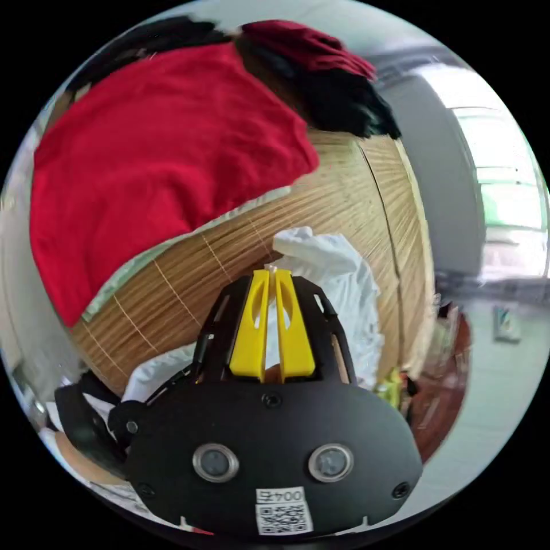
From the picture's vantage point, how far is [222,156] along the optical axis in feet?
0.374

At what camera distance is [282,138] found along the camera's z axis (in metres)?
0.129
